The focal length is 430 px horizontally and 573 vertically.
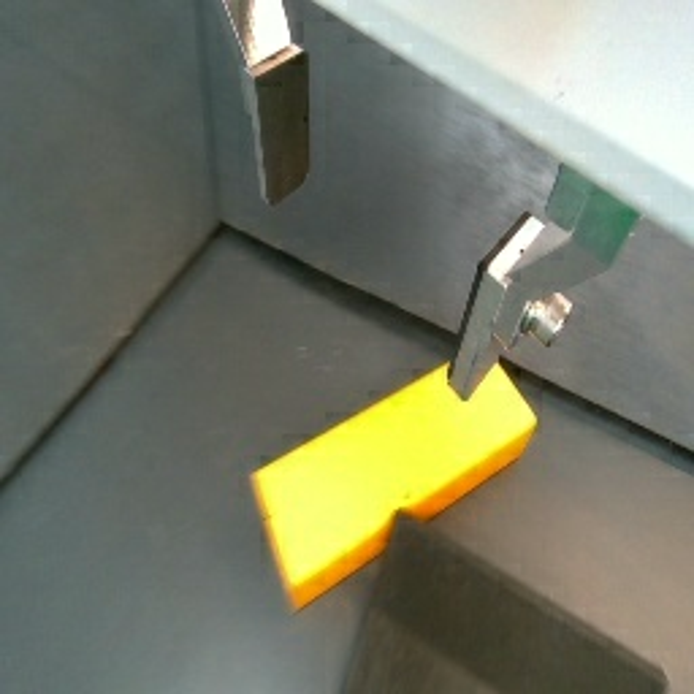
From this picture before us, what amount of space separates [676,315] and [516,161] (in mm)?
120

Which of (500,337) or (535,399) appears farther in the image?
(535,399)

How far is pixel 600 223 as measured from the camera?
8.9cm

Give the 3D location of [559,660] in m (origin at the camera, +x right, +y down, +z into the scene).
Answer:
(0.096, 0.101, 0.182)

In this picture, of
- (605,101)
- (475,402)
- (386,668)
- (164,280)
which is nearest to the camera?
(605,101)

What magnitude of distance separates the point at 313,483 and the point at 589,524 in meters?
0.160

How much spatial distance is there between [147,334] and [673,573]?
0.340 metres

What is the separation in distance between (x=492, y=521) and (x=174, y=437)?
193mm

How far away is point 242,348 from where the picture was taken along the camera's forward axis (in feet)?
0.975

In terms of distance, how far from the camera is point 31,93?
0.866 feet

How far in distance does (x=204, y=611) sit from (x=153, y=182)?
8.96 inches

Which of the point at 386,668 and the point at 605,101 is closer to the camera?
the point at 605,101

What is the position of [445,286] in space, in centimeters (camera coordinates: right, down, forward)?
(7.5, -3.3, 29.6)

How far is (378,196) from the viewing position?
1.017 feet

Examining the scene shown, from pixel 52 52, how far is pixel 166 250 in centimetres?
11.5

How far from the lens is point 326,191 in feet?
1.055

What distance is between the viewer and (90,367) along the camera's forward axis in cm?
27.5

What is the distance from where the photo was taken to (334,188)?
0.320 metres

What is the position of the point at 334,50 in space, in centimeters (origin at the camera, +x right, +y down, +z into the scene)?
(-0.3, -16.9, 31.6)

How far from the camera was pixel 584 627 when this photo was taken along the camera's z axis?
18.0 centimetres

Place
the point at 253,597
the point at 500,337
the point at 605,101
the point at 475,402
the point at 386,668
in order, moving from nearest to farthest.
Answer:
the point at 605,101
the point at 500,337
the point at 386,668
the point at 253,597
the point at 475,402

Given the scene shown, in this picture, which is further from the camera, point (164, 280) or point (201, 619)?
point (164, 280)

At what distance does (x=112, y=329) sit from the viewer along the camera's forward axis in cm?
28.6
